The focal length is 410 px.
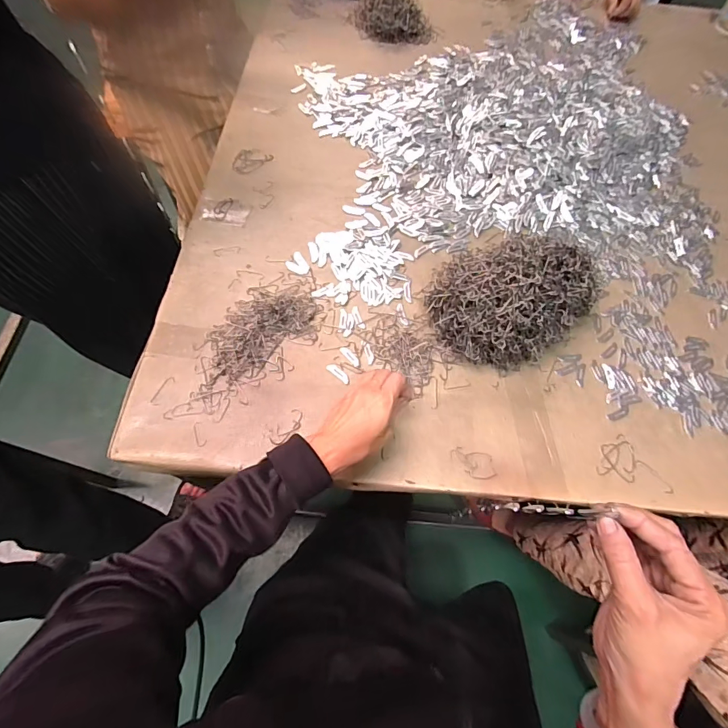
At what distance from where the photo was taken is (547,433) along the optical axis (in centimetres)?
52.5

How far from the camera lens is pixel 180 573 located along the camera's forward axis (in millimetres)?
328

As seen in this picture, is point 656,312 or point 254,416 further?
point 656,312

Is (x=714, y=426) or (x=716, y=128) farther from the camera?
(x=716, y=128)

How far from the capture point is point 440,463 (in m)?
0.51

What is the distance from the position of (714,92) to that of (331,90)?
0.81 meters

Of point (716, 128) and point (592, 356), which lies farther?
point (716, 128)

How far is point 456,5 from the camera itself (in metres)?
0.95

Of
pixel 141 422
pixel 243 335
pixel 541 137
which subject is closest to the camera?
pixel 141 422

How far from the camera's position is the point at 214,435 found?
50.8cm

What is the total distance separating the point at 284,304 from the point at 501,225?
378 millimetres

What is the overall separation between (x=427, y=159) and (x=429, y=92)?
140 millimetres

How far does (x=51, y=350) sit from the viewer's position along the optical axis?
1.37 m

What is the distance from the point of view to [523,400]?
1.788 feet

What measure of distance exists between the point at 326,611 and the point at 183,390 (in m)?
0.32

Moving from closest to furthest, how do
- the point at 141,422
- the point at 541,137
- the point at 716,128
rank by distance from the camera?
the point at 141,422
the point at 541,137
the point at 716,128

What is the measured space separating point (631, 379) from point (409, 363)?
308 millimetres

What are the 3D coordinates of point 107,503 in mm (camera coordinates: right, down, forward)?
(-490, 266, 798)

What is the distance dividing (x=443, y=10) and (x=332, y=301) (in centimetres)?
84.0

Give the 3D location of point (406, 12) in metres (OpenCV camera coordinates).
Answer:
(0.092, -0.750, 0.855)

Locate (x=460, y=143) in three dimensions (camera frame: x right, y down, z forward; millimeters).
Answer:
(173, -392, 720)

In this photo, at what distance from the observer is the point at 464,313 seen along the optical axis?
1.659 feet

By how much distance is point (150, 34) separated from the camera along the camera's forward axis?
2.691ft
